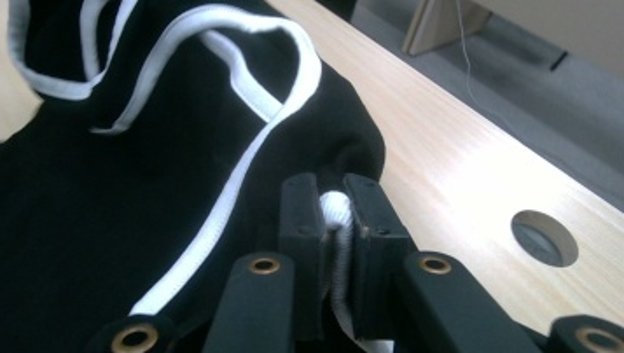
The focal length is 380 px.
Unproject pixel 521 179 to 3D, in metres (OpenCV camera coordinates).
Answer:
(0.176, 0.002, 0.327)

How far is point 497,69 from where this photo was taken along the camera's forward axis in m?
1.731

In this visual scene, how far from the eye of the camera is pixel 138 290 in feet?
0.702

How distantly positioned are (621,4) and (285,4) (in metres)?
1.168

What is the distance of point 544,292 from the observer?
0.262m

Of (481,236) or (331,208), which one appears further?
(481,236)

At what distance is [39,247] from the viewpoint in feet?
0.729

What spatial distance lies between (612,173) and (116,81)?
168.5 centimetres

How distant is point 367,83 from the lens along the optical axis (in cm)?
37.7

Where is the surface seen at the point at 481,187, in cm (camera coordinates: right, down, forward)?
(13.7, 0.9, 31.4)

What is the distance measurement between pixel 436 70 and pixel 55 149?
5.310 feet

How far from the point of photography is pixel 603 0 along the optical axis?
114.0 centimetres

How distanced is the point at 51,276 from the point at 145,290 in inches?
2.24

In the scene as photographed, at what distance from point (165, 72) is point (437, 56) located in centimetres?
170.0

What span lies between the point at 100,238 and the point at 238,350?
0.220 m

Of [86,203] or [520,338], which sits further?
[86,203]

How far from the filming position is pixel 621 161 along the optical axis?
1.459 metres

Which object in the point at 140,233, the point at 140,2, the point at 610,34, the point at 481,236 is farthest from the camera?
the point at 610,34

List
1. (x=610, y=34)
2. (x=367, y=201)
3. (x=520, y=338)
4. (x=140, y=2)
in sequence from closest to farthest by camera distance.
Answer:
(x=520, y=338) < (x=367, y=201) < (x=140, y=2) < (x=610, y=34)

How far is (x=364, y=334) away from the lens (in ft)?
0.274

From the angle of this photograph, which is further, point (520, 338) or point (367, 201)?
point (367, 201)

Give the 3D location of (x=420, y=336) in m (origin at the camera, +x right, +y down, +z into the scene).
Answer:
(0.018, 0.026, 0.063)

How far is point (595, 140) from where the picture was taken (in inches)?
59.61
